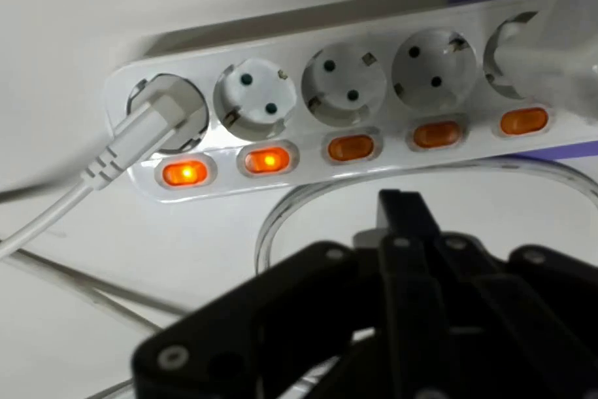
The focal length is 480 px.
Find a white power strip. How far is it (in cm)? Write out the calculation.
Position in the image: (300, 89)
Endpoints: (407, 14), (428, 165)
Size in pixels = sqrt((428 - 407)**2 + (165 - 14)**2) = 152 px
Actual size ~ 7.3 cm
Depth = focal length * actual size / size in pixels = 480 * 7.3 / 152 = 23.1 cm
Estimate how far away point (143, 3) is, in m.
0.247
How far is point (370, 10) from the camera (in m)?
0.249
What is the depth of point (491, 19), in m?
0.212
